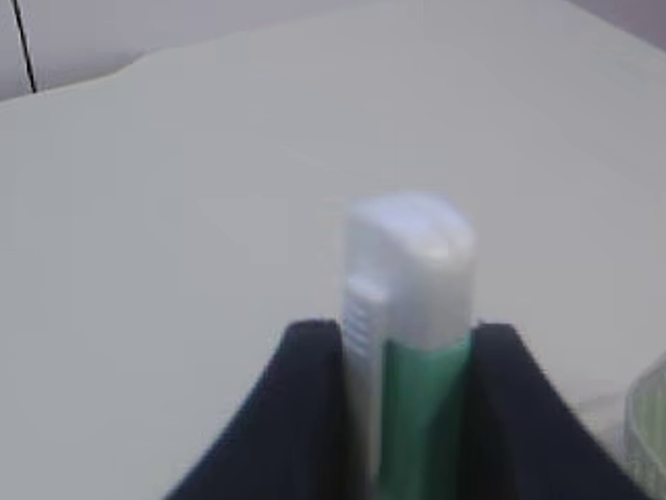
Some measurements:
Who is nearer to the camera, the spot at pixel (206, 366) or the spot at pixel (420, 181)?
Of the two, the spot at pixel (206, 366) and the spot at pixel (420, 181), the one nearest the camera is the spot at pixel (206, 366).

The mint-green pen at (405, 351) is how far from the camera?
The mint-green pen at (405, 351) has a depth from the camera of 10.2 cm.

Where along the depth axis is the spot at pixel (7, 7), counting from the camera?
The spot at pixel (7, 7) has a depth from the camera of 85.0 cm.

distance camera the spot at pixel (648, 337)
Relative to the camera, the spot at pixel (648, 337) sits at a depth of 60.1 cm.

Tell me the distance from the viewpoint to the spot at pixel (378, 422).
The camera sees the spot at pixel (378, 422) at a depth of 10.7 cm.

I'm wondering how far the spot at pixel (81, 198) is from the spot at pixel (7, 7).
Taking depth into account, the spot at pixel (7, 7) and the spot at pixel (81, 198) are 21.6 cm apart.

